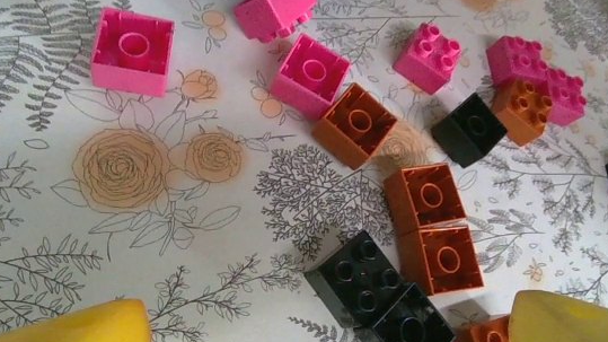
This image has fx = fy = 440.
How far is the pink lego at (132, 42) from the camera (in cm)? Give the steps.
Actual size ~ 3.6 cm
Endpoints: (125, 90), (138, 13)
Size in the image = sqrt((138 - 125)**2 + (90 - 13)**2) = 78 px
Distance = focal length * actual size / size in the image = 440 * 3.6 / 78 = 20.3 cm
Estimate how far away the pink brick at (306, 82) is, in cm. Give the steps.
Actual size ~ 3.6 cm
Endpoints: (293, 105), (328, 48)
Size in the image = sqrt((328 - 293)**2 + (105 - 48)**2) = 67 px
Distance = focal length * actual size / size in the image = 440 * 3.6 / 67 = 23.6 cm
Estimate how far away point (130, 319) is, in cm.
8.7
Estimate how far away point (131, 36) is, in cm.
19.9
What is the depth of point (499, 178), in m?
0.279
